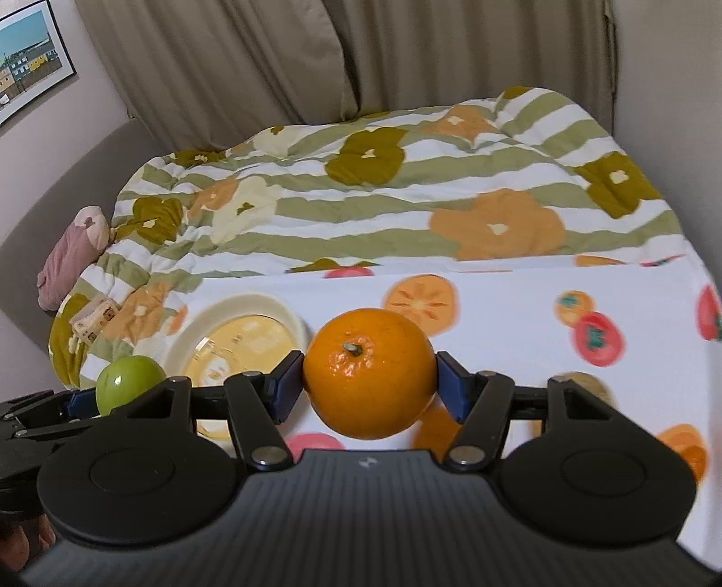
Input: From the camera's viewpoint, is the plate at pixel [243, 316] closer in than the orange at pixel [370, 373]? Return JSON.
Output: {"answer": false}
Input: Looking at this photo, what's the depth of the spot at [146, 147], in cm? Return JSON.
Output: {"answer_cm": 133.0}
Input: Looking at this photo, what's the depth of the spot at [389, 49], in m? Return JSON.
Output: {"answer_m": 1.048}
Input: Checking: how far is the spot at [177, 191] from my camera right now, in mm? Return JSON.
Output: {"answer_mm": 1126}
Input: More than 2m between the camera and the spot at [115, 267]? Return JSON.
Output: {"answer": false}
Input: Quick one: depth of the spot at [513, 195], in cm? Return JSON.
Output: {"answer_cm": 69.5}
